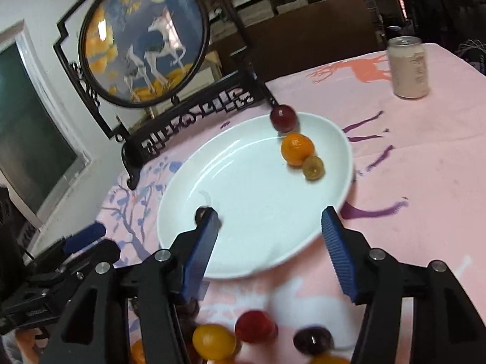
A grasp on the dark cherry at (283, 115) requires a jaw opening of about 0.040m.
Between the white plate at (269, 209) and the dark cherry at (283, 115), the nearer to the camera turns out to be the white plate.
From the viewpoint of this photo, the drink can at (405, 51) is 0.251m away.
